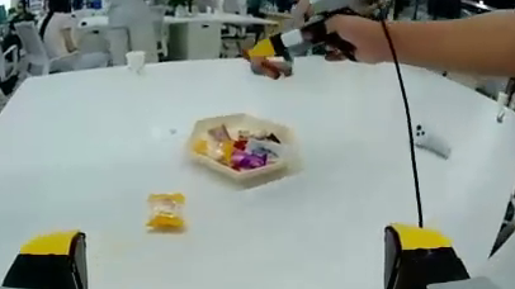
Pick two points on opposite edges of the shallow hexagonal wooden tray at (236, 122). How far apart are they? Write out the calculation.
Real size ≈ 20.1 cm
Edge pixels: (191, 133), (290, 162)
Size in the image = sqrt((290 - 191)^2 + (162 - 133)^2) = 103 px
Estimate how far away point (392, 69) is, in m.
1.398
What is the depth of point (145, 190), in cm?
39.9
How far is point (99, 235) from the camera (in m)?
0.302
